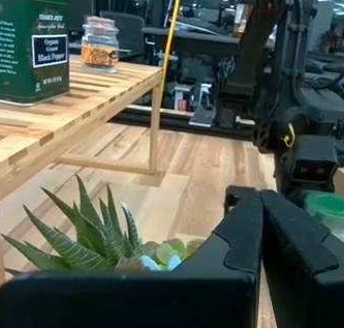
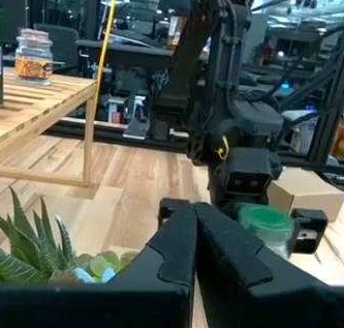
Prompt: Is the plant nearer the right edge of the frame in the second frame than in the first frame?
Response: no

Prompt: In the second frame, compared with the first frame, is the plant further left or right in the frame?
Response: left

